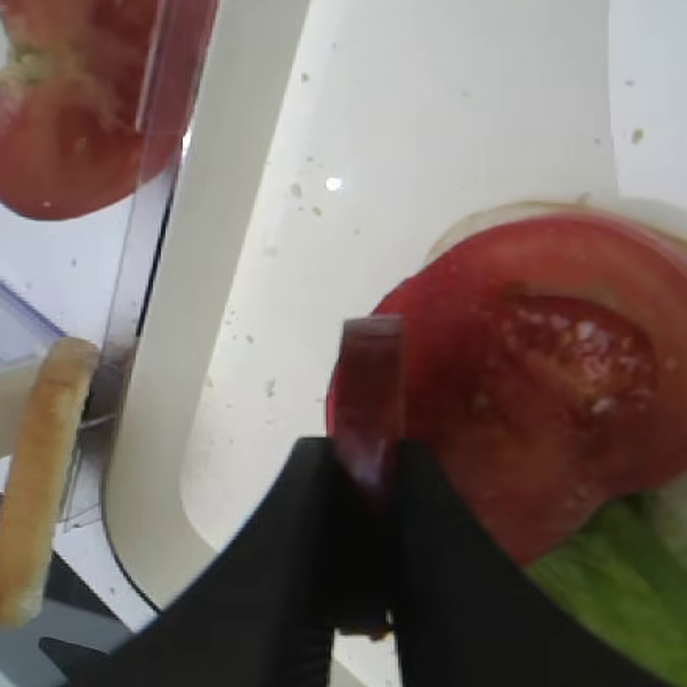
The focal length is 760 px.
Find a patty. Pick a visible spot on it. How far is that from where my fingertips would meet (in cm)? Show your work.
Where the fingertips would meet: at (363, 499), depth ≈ 11.9 cm
Patty: at (370, 406), depth ≈ 10.9 cm
Ahead = object depth − fingertip depth = 10.9 − 11.9 = -1.0 cm
Right of the fingertips ≈ 0.1 cm
Down from the fingertips ≈ -1.6 cm
Total distance = √(ahead² + right² + down²) = √((-1.0)² + 0.1² + (-1.6)²) = 1.9 cm
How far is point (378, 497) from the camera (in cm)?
10.7
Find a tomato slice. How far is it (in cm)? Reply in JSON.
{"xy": [595, 391], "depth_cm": 14.8}
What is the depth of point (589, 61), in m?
0.165
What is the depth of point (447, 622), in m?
0.071
